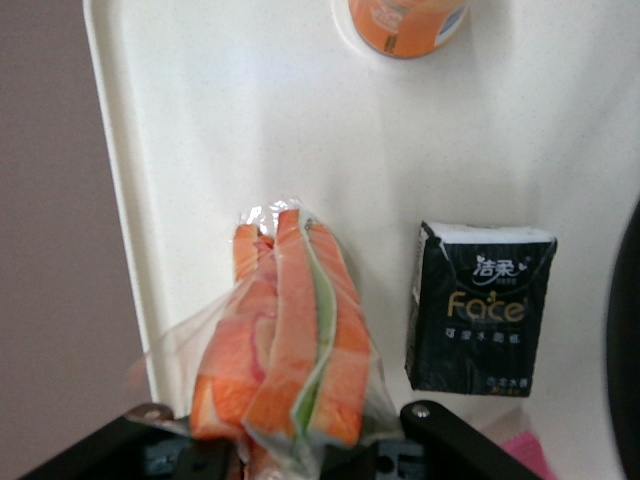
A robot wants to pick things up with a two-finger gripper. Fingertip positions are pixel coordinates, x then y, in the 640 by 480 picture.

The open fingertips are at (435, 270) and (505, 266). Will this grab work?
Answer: No

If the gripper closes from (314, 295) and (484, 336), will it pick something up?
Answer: No

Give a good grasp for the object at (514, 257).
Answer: [[378, 284], [552, 303]]

